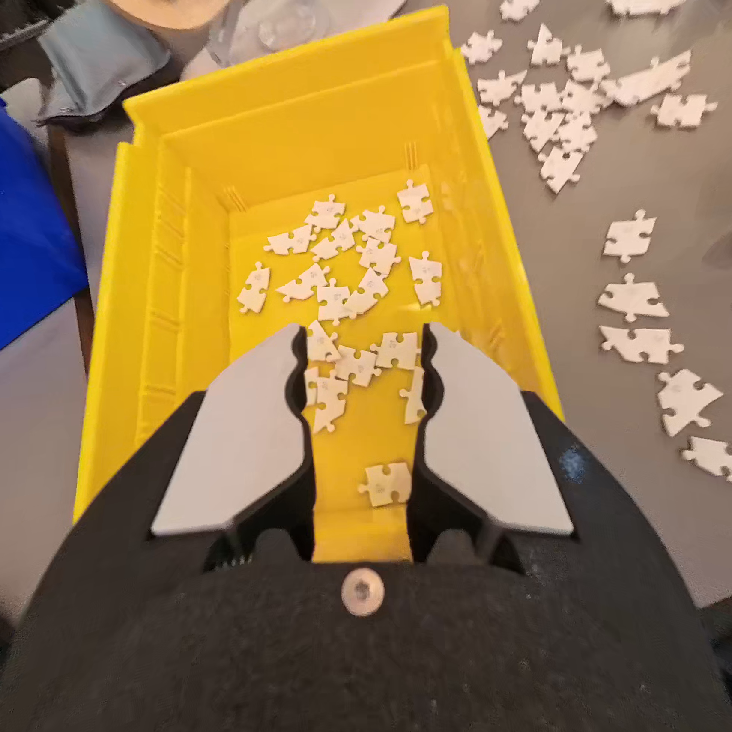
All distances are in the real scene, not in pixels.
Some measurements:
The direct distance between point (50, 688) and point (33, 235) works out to 37 centimeters.
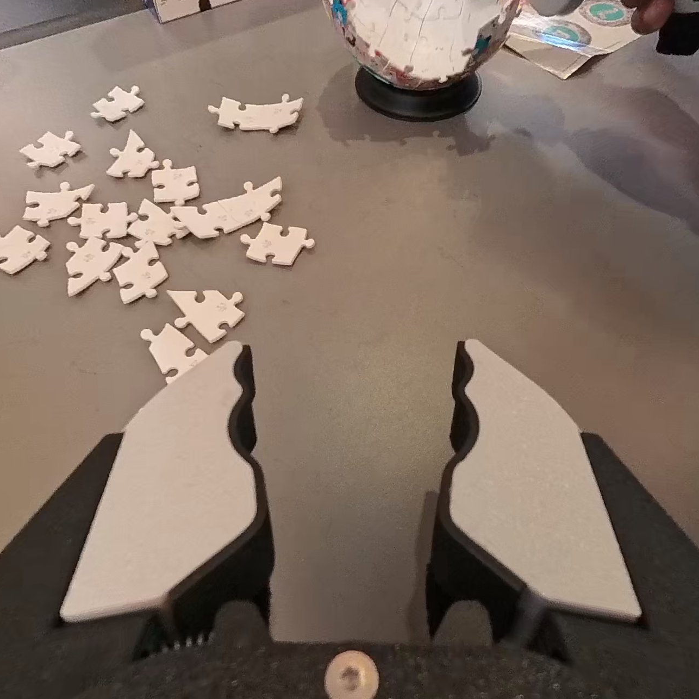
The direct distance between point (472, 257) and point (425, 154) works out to 9 centimeters.
